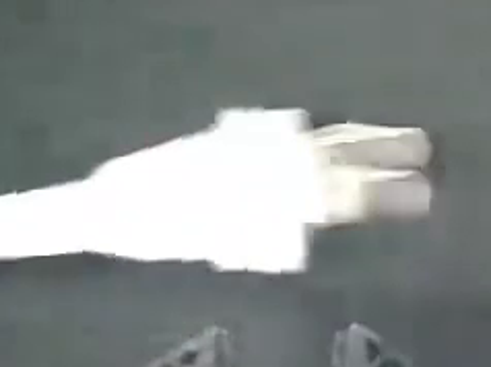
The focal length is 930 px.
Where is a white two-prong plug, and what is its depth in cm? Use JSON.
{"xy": [234, 194], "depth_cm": 12.9}
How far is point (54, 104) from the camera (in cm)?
13.2
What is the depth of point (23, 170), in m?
0.134
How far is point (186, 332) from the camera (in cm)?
14.1
